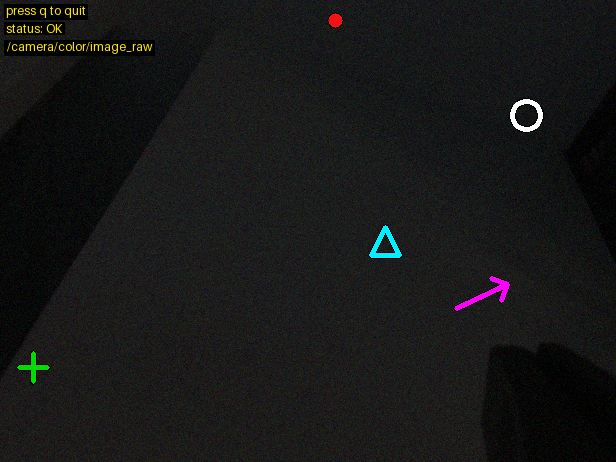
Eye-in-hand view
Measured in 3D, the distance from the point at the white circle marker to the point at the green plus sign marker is 51.8 cm.
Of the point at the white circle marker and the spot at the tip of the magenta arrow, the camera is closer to the spot at the tip of the magenta arrow.
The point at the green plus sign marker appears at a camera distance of 24.3 cm.
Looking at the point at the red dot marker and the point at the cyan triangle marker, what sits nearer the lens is the point at the cyan triangle marker.
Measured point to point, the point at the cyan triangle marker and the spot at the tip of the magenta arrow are 9.1 cm apart.
